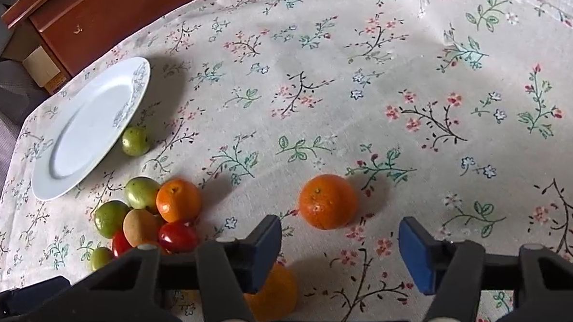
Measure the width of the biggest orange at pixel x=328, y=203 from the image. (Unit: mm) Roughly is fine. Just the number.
32

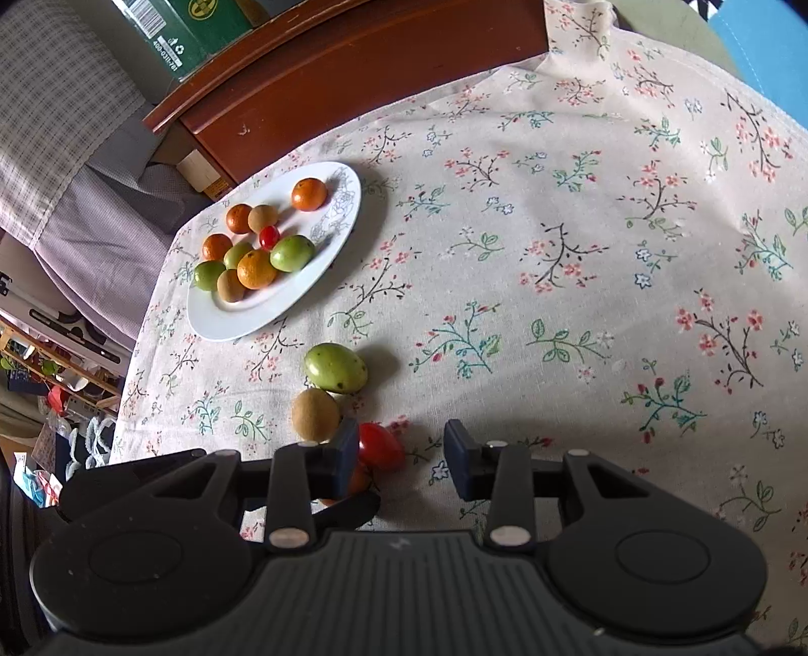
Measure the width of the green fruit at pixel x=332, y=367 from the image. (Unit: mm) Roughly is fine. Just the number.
27

